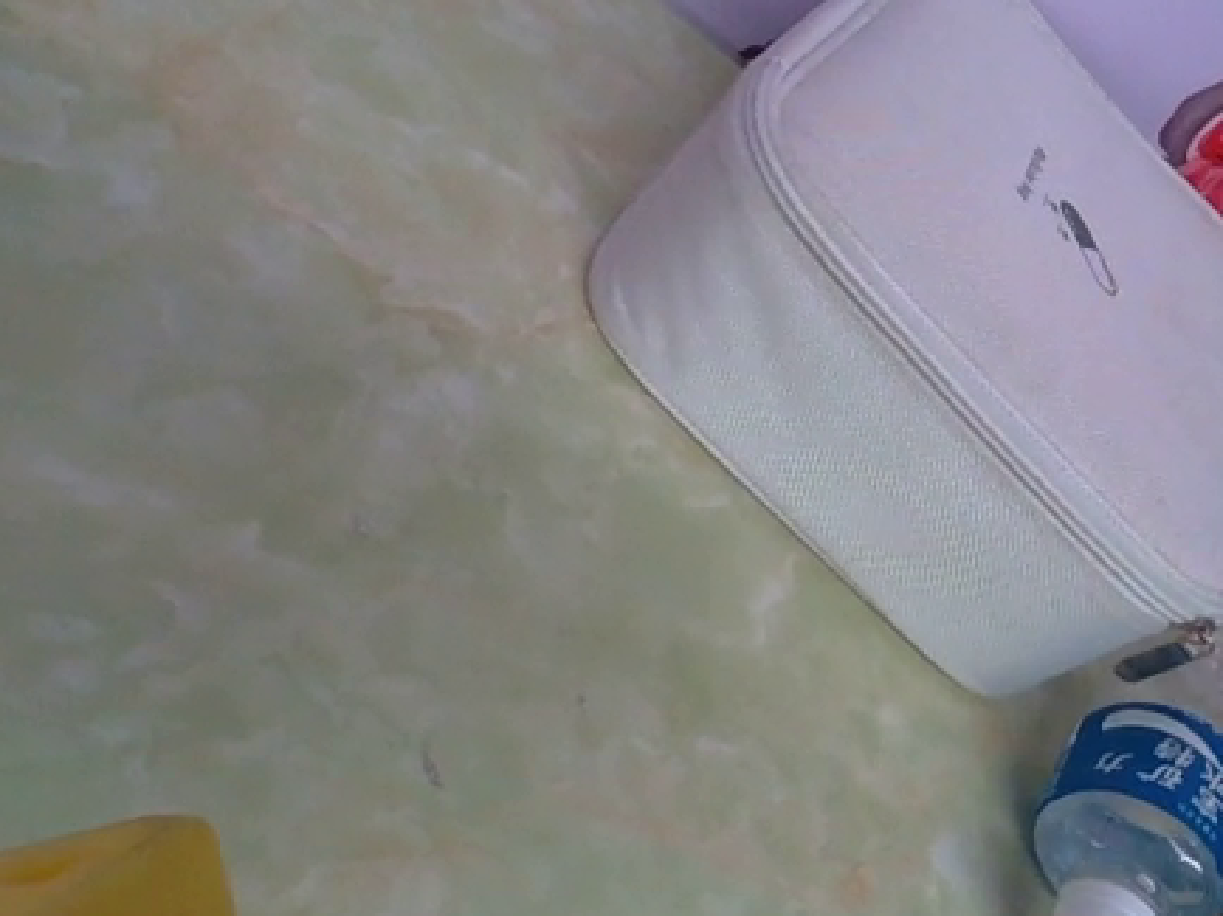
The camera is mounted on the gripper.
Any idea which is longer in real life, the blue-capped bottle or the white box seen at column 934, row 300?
the white box
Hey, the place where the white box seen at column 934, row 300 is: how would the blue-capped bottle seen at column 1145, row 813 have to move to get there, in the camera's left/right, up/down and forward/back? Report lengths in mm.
left by 67 millimetres, then up by 153 millimetres, then back by 18 millimetres
